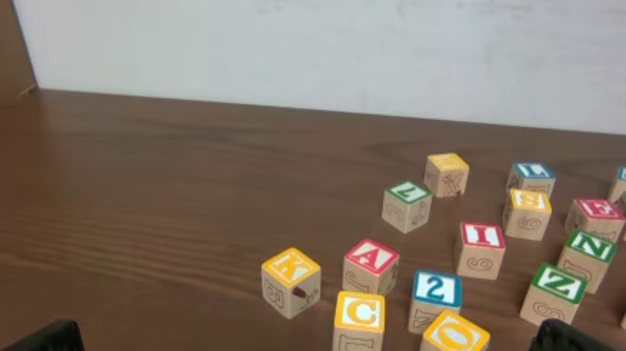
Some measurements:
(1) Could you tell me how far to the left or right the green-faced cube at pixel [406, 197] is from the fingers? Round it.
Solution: Right by 9 cm.
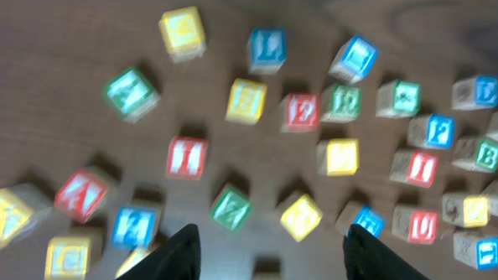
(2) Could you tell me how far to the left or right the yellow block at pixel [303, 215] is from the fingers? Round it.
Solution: Right by 3 cm.
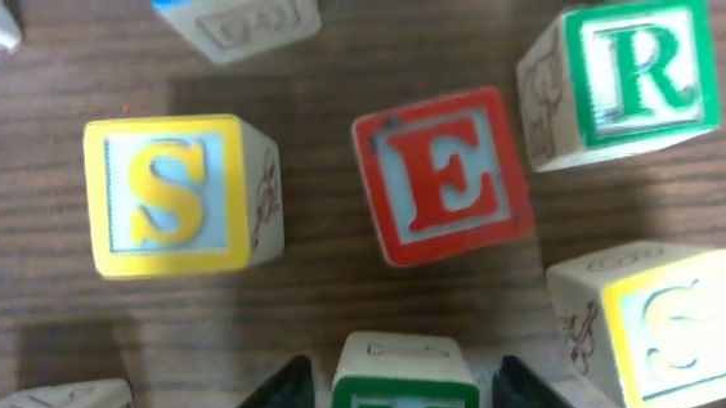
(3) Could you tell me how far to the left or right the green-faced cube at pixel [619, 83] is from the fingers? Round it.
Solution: Right by 4 cm.
